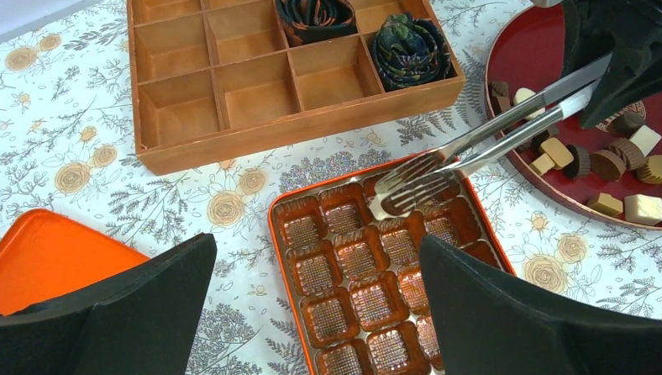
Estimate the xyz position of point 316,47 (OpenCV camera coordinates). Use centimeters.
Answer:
(-1.7, -15.4, 40.0)

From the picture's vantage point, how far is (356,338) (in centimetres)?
32.0

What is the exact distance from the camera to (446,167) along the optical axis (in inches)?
10.69

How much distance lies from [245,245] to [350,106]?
17.6cm

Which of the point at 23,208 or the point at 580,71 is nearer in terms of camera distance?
the point at 580,71

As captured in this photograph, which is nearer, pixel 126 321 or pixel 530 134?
pixel 126 321

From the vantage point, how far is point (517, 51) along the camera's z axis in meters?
0.448

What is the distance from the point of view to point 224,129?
0.373m

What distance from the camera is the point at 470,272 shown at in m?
0.101

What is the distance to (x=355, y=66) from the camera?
0.437 meters

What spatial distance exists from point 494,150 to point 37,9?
60.1 cm

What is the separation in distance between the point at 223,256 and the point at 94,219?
0.150 metres

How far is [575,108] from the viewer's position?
0.832 feet

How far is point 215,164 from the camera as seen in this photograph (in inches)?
15.65

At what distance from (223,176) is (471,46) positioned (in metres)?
0.341

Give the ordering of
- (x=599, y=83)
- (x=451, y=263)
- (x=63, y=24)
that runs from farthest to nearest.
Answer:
1. (x=63, y=24)
2. (x=599, y=83)
3. (x=451, y=263)

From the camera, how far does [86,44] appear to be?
1.523ft

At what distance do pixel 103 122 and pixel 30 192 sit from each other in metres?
0.109

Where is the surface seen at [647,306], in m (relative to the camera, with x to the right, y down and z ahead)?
(0.295, 0.111, 0.339)

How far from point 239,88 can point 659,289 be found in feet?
1.564

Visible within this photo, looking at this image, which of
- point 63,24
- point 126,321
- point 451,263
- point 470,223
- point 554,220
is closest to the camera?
point 126,321

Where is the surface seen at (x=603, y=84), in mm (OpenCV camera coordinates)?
(176, -66, 236)
